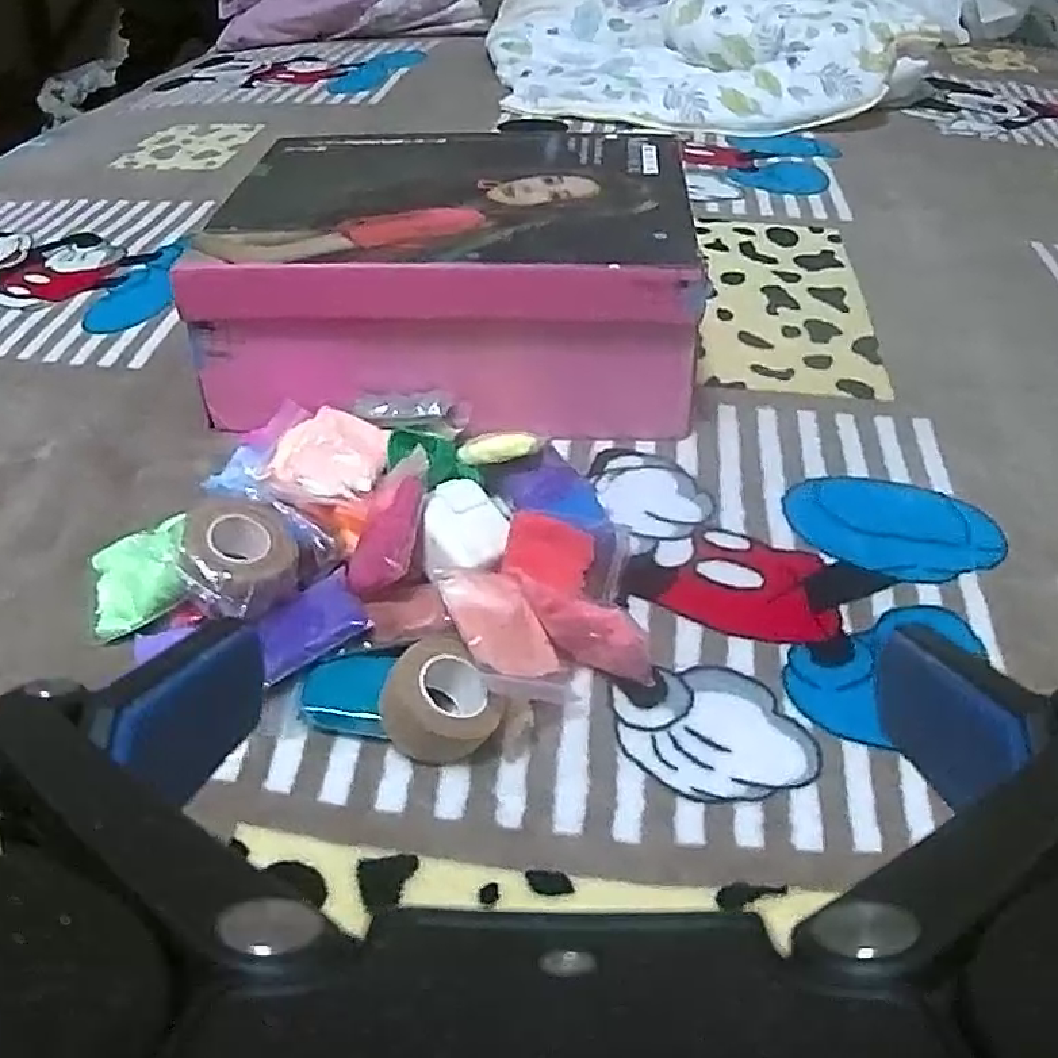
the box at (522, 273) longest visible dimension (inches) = 11
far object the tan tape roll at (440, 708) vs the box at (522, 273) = box
